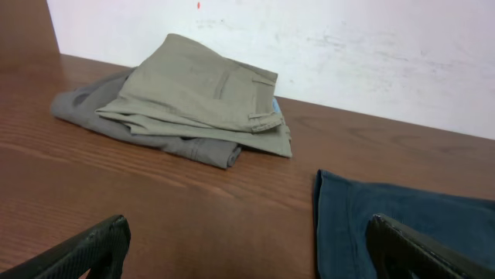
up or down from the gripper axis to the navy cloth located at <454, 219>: Down.
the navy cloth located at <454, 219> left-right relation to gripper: Right.
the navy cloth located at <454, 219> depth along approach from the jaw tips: 18.6cm.
